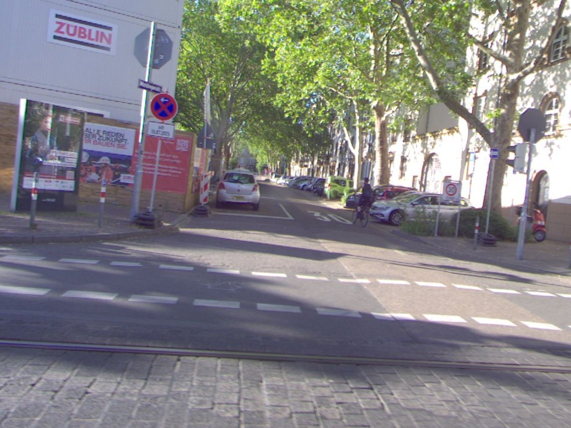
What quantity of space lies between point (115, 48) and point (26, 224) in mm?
9166

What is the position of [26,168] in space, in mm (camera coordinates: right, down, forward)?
(-5554, -970, 11372)

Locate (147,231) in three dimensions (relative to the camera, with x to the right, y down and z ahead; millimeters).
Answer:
(-2886, 349, 10862)

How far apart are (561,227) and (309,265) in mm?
14829

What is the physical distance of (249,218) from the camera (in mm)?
16669

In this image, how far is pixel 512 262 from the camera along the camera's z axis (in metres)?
12.5

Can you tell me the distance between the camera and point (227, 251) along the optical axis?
31.4 feet

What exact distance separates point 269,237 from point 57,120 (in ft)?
17.9

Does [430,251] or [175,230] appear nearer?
[175,230]

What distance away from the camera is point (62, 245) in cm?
890

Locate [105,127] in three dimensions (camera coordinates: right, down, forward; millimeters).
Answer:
(-5399, -2544, 15615)

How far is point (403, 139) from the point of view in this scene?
135ft

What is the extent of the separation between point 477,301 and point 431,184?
28.5 meters

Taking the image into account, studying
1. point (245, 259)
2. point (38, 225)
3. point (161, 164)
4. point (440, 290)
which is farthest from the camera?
point (161, 164)

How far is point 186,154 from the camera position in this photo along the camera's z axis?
16077mm

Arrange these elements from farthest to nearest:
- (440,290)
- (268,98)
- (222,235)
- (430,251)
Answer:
(268,98), (430,251), (222,235), (440,290)

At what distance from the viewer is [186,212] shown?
54.2 feet

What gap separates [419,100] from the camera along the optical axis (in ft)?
104

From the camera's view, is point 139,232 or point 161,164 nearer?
point 139,232

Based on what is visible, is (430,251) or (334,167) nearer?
(430,251)

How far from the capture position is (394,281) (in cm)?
814

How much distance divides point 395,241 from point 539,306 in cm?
724

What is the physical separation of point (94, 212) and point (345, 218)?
11.2 metres
